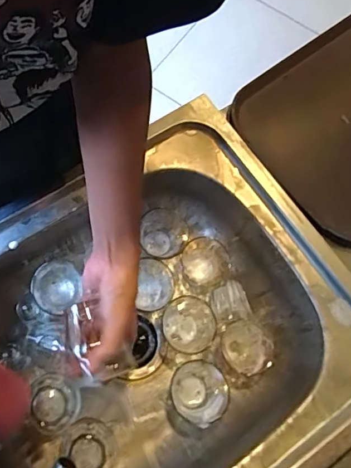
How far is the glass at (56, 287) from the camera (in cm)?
68.3
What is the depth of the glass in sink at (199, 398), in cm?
63.8
